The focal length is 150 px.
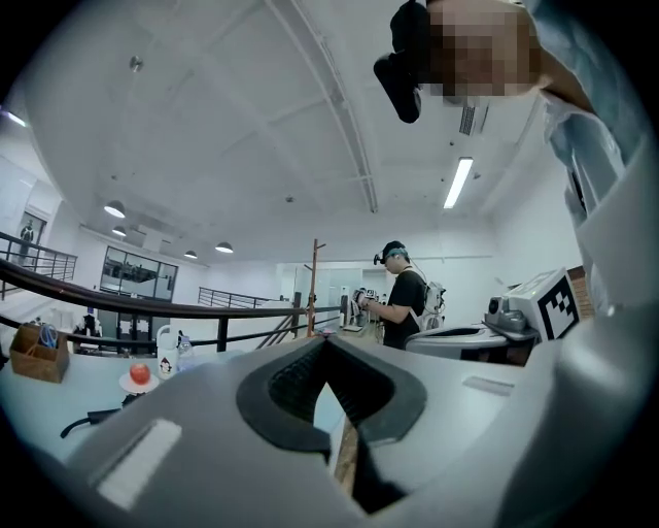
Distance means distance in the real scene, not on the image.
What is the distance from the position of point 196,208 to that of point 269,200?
2536mm

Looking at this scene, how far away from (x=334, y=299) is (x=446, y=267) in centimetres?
366.5

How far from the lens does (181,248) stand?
16.164 feet

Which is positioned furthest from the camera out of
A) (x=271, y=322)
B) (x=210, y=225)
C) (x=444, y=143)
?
(x=210, y=225)

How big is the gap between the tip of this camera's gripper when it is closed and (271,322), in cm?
378.4

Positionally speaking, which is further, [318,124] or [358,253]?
[358,253]

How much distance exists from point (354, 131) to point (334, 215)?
2.560m

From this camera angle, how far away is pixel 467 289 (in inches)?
106.96

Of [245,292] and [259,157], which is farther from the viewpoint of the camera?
[245,292]

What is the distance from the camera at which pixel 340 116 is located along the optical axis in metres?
1.643

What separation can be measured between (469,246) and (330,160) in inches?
141.76

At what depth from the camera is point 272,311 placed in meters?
1.377

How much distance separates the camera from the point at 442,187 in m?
2.673

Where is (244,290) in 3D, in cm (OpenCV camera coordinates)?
(-286.4, 105.0, 509.0)

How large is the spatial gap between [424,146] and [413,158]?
29.3cm

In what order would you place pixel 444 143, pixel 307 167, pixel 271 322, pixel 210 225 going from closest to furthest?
pixel 444 143 < pixel 307 167 < pixel 271 322 < pixel 210 225

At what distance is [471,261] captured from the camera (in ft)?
9.153

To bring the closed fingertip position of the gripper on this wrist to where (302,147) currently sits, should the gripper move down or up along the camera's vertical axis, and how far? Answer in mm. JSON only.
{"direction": "up", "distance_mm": 2032}

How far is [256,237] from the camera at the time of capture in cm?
506.3

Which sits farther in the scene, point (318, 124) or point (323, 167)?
point (323, 167)

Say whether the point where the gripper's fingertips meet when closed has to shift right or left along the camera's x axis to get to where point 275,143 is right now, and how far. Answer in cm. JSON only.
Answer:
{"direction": "left", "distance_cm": 86.1}

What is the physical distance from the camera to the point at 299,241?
448.2 centimetres

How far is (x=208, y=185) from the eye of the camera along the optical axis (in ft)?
10.281

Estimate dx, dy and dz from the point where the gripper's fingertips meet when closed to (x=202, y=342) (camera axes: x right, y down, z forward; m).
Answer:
(-0.827, 0.494, 0.693)

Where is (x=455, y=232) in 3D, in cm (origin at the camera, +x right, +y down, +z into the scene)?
(307.3, -66.5, 303.1)

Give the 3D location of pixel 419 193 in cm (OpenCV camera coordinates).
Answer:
(211.6, -151.8, 304.3)

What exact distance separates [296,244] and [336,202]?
1.666m
